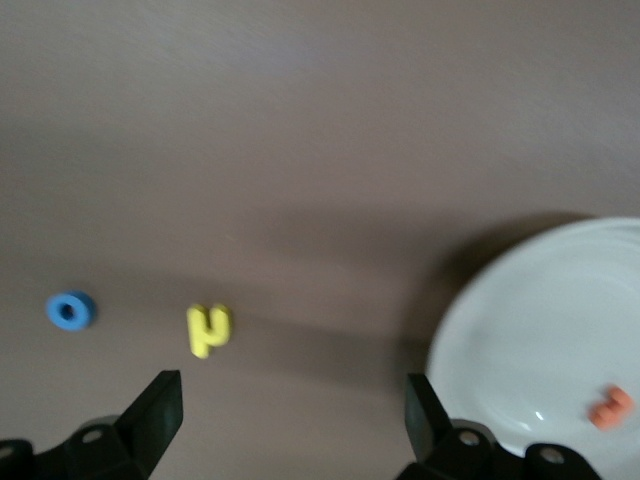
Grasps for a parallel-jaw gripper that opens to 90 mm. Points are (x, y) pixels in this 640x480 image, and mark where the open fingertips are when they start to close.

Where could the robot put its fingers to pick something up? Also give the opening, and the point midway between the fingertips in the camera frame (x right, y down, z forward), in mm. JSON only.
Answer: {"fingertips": [[50, 279], [99, 335]], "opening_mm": 46, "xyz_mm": [-158, 43, 246]}

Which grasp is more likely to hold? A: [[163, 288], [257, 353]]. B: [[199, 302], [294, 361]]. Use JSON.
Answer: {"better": "A", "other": "slips"}

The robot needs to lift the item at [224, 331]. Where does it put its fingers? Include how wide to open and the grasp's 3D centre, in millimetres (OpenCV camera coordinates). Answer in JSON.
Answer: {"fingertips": [[178, 329], [247, 329]], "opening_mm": 45, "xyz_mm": [-71, 57, 250]}

